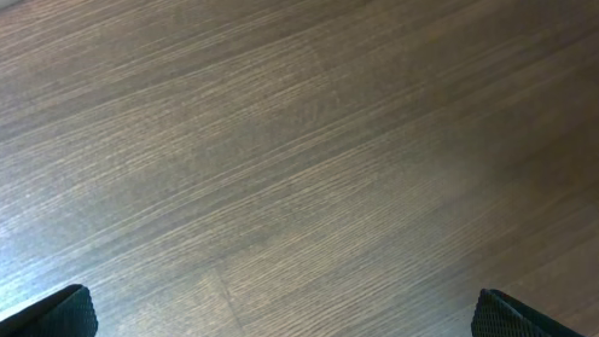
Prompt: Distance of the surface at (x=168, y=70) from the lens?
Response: 348 mm

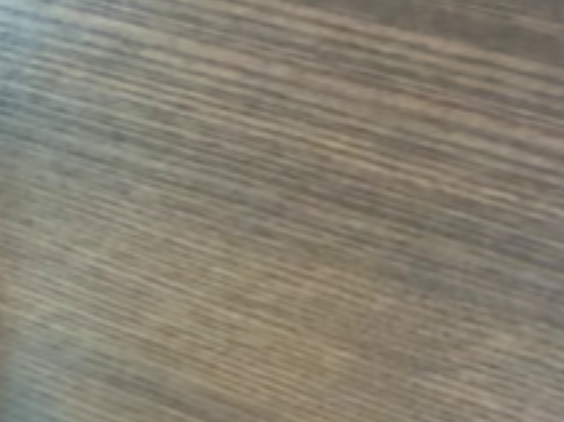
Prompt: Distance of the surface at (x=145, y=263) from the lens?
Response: 206 mm

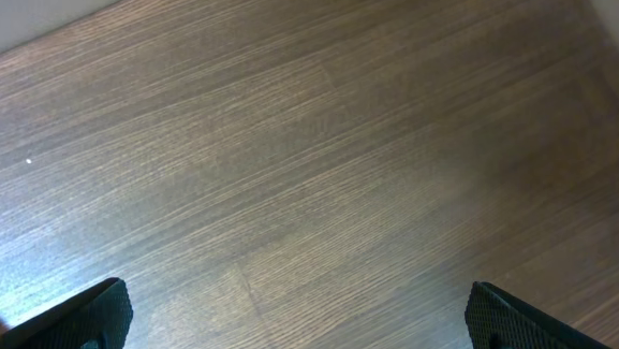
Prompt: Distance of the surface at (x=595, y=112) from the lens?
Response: 400 mm

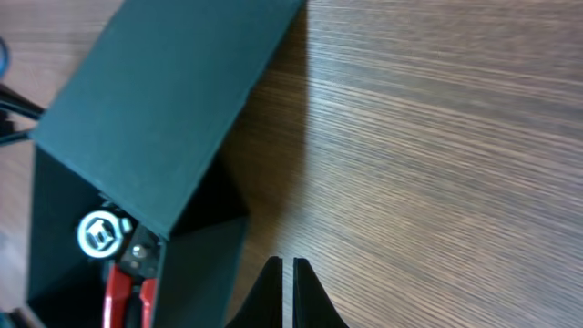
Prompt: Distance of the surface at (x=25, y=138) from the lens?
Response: 289 mm

